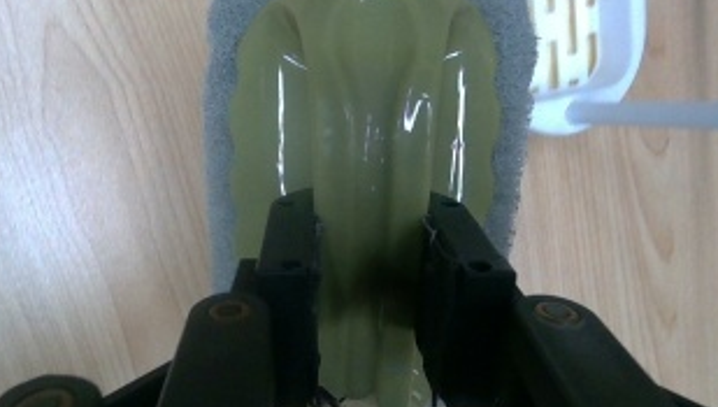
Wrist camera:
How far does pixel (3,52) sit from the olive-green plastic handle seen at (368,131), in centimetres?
I get 12.4 cm.
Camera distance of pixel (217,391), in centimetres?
Looks like 5.5 cm.
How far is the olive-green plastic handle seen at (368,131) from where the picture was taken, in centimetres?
9.1 cm or so.
